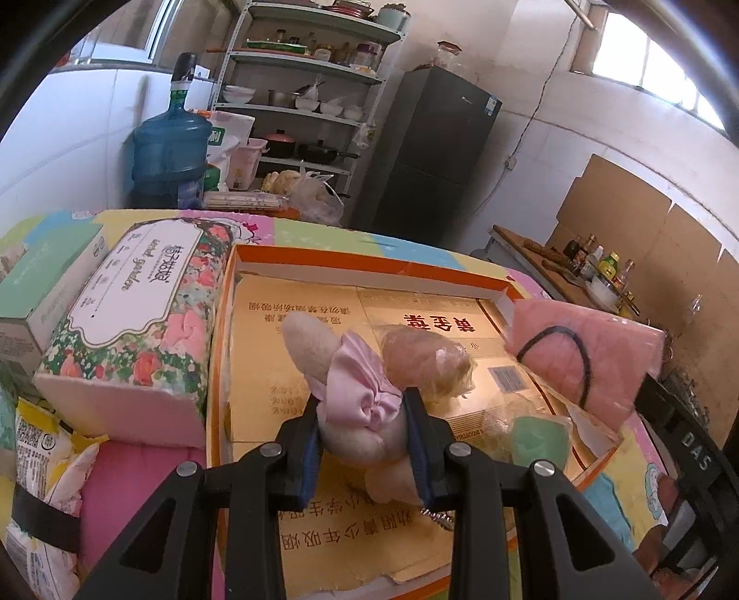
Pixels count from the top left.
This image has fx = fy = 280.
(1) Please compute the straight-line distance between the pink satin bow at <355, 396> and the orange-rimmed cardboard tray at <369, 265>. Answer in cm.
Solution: 16.1
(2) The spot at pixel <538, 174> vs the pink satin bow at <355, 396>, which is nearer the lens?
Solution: pink satin bow at <355, 396>
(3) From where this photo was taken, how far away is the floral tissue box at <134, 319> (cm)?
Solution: 8.5
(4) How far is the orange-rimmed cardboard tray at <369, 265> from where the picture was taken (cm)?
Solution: 23.9
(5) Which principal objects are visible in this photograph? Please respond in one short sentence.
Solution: The view includes a cardboard tray, a pale item with a pink bow, a floral box, a blue water jug and a metal shelving unit.
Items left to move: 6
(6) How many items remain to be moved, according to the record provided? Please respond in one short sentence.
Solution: There are 6 items left to move.
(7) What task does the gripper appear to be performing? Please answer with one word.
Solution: Grasping
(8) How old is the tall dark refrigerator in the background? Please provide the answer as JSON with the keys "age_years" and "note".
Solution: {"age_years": null, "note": "The age cannot be determined from the photograph."}
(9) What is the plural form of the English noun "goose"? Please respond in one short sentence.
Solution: The plural form of "goose" is "geese".
